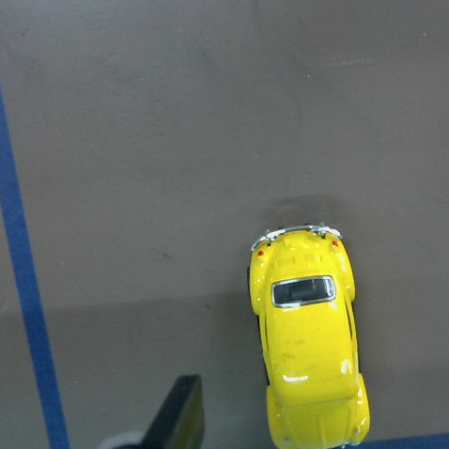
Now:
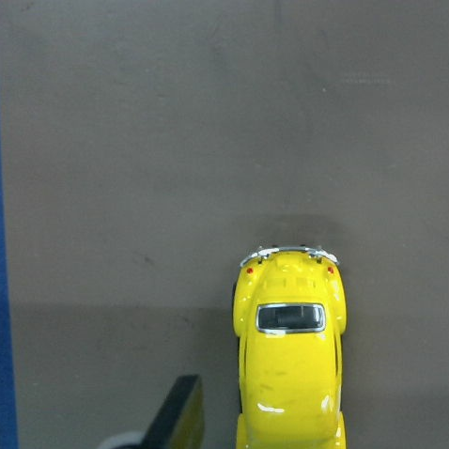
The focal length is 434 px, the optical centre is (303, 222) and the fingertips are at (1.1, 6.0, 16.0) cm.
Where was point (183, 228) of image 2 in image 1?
[194, 222]
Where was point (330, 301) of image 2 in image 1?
[338, 272]
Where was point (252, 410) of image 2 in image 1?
[278, 379]
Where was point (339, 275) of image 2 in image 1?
[343, 247]
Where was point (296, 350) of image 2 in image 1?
[311, 319]
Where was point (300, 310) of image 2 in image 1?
[311, 283]
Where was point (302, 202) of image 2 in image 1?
[301, 184]
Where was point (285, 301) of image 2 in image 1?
[296, 277]
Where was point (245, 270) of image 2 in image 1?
[256, 253]
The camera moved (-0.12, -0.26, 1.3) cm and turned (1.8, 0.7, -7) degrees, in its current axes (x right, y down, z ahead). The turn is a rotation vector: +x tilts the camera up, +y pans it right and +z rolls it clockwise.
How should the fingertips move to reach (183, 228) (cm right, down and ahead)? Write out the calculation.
Match in image 1: (194, 222)
Lens distortion: small
Without the rotation = (194, 222) rotated by (-1.8, -0.7, 7) degrees = (188, 222)
Disparity in y = 222 - 228 = -6 px, too small to triangulate
Estimated depth: about 18.9 cm
Right of the camera = (x - centre x) * depth / focal length = (183 - 303) * 18.9 / 434 = -5.2 cm
Down from the camera = (y - centre y) * depth / focal length = (228 - 222) * 18.9 / 434 = 0.3 cm
Offset = (right, down, depth) - fingertips = (-5.2, 0.3, 18.9) - (1.1, 6.0, 16.0) = (-6.3, -5.7, 2.9) cm
Between the fingers? no
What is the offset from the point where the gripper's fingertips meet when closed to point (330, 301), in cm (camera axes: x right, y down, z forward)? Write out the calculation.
Match in image 1: (338, 272)
Lens distortion: small
Without the rotation = (338, 272) rotated by (-1.8, -0.7, 7) degrees = (326, 289)
Disparity in y = 289 - 301 = -12 px
Pixels from centre = 289 - 222 = 67 px
Depth = (focal length * move down - pixels from centre * move ahead) / disparity = (434 * (-0.26) - 67 * 1.3) / (-12) = (-112.84 - 87.1) / (-12) = -199.94 / (-12) = 16.7 cm
Right of the camera = (x - centre x) * depth / focal length = (330 - 303) * 16.7 / 434 = 1.0 cm
Down from the camera = (y - centre y) * depth / focal length = (301 - 222) * 16.7 / 434 = 3.0 cm
Offset = (right, down, depth) - fingertips = (1.0, 3.0, 16.7) - (1.1, 6.0, 16.0) = (-0.1, -3.0, 0.7) cm
Between the fingers? no
